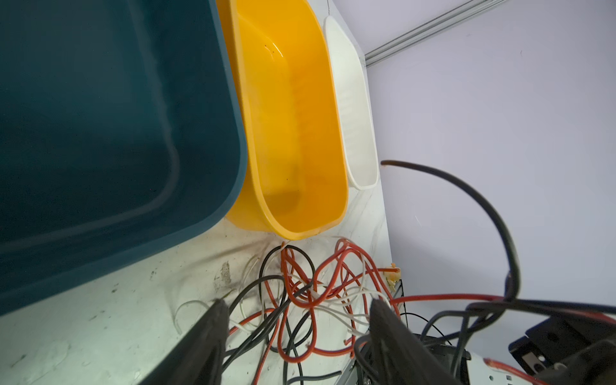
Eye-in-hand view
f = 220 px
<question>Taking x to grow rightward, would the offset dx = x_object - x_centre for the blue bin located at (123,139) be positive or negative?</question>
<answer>Negative</answer>
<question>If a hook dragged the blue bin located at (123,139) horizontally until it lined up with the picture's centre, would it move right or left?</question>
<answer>Right</answer>
